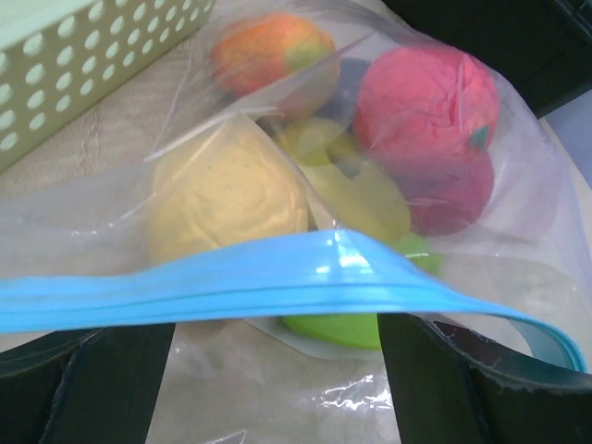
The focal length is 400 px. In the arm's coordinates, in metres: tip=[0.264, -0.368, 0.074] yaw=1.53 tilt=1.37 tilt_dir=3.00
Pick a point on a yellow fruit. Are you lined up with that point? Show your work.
Yellow fruit: at (228, 199)
Going straight down, the gripper lands at: (224, 328)
Offset right in the image ≈ -0.024 m
Offset up in the image ≈ 0.027 m
Image right, in the arm's axes = (cos(yaw), sin(yaw)) = (cos(1.53), sin(1.53)) = (0.041, 0.999)
Image up, in the arm's axes = (-sin(yaw), cos(yaw)) = (-0.999, 0.041)
Move = offset right × image right + offset up × image up = -0.024 × (0.041, 0.999) + 0.027 × (-0.999, 0.041) = (-0.028, -0.023) m
Goal = tip + move = (0.264, -0.368) + (-0.028, -0.023) = (0.236, -0.391) m
Length of the move = √((-0.028)² + (-0.023)²) = 0.036 m
Lined up (within 0.02 m)? 0.036 ≥ 0.02, so no
